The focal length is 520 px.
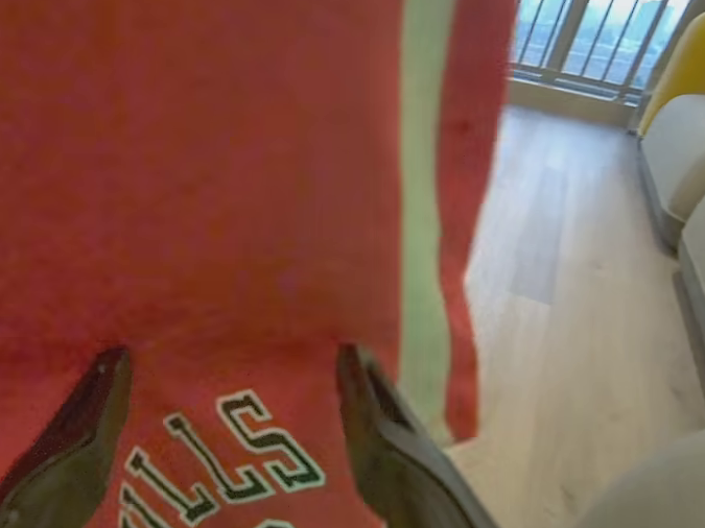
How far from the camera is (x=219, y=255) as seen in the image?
0.10 metres

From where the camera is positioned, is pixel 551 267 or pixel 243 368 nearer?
pixel 243 368

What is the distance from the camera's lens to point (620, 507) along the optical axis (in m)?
0.47

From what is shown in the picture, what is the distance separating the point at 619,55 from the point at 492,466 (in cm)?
330.2

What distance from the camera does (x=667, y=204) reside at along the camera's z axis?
174.1 cm

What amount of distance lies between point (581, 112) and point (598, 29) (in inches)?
20.60

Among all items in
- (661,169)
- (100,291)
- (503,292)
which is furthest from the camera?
(661,169)

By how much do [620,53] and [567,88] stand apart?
1.141ft

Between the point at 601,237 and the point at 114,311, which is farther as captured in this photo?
the point at 601,237

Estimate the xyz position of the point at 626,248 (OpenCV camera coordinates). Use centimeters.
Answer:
(76.0, -4.0, 168.9)

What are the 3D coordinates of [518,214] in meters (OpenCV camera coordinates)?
(0.495, -0.151, 1.762)

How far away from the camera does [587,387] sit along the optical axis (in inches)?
41.08

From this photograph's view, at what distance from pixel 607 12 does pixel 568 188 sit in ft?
6.17

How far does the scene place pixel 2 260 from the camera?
8.9 centimetres

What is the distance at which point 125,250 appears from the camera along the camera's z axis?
99mm

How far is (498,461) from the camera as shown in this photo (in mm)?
822

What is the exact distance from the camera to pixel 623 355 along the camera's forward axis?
46.12 inches
